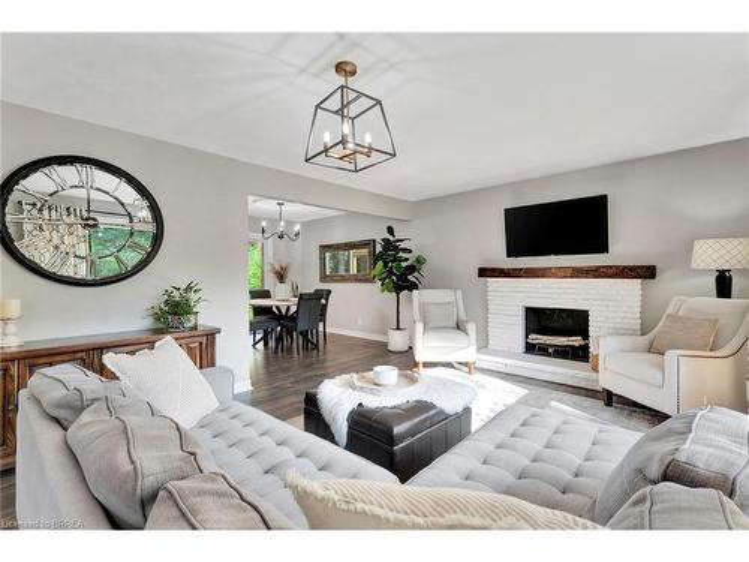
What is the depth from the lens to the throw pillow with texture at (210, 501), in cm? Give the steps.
Opposite edges: (144, 527), (294, 527)
Actual size across the line of sight ≈ 25.3 cm
Apparent size = 294 − 144 = 150 px
Focal length ≈ 340 px
Distance = focal length × actual size ÷ apparent size = 340 × 25.3 ÷ 150 = 57.3 cm
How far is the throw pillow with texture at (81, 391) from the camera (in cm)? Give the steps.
Opposite edges: (53, 419), (117, 381)
Actual size across the line of sight ≈ 25.1 cm
Apparent size = √((117 − 53)² + (419 − 381)²) = 74 px
Distance = focal length × actual size ÷ apparent size = 340 × 25.1 ÷ 74 = 115.3 cm
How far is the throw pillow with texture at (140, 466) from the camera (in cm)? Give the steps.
Opposite edges: (66, 430), (147, 517)
Actual size across the line of sight ≈ 25.5 cm
Apparent size = √((147 − 66)² + (517 − 430)²) = 119 px
Distance = focal length × actual size ÷ apparent size = 340 × 25.5 ÷ 119 = 72.9 cm
